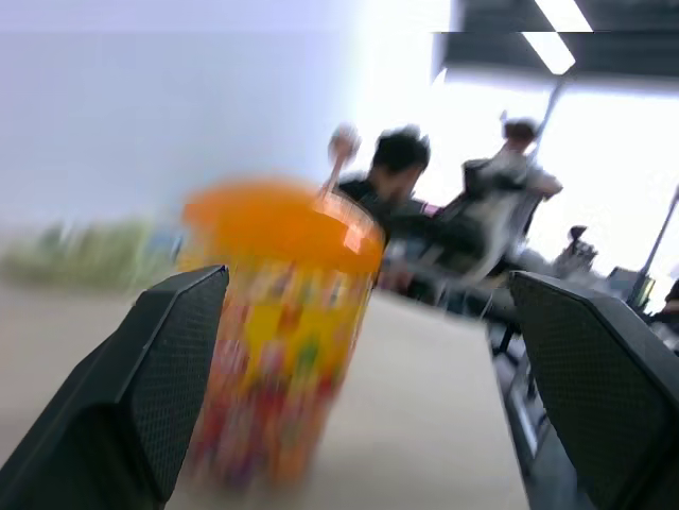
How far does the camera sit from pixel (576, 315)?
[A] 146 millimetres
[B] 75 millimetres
B
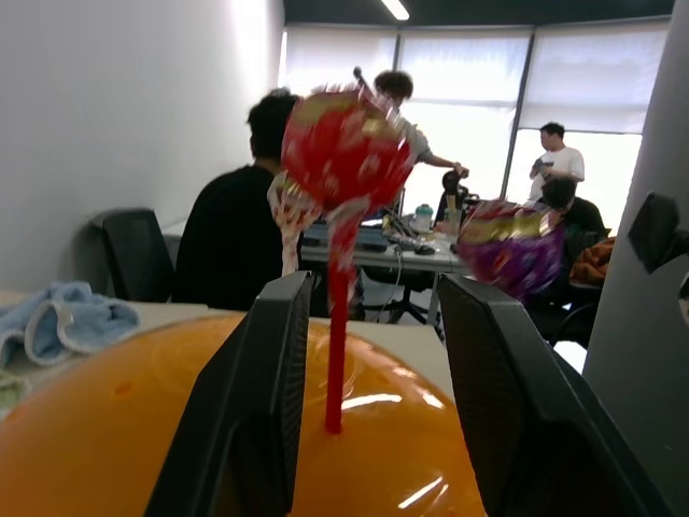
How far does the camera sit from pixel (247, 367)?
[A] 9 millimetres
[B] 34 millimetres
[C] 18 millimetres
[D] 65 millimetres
D
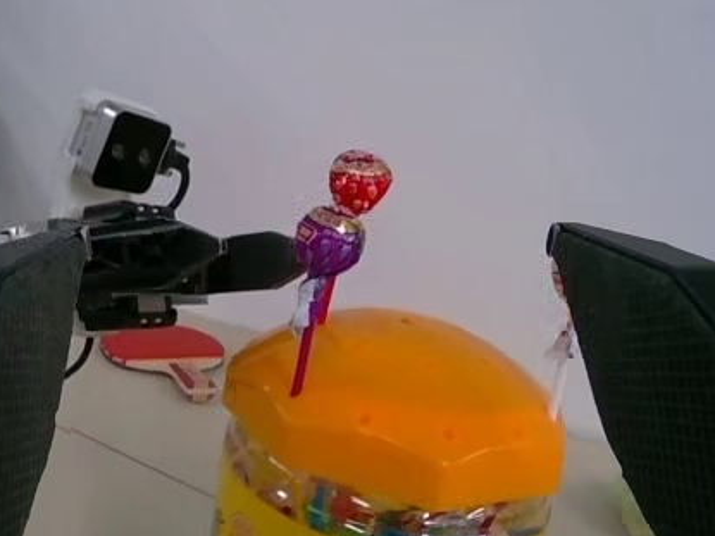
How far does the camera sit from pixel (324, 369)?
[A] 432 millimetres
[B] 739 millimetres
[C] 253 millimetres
C
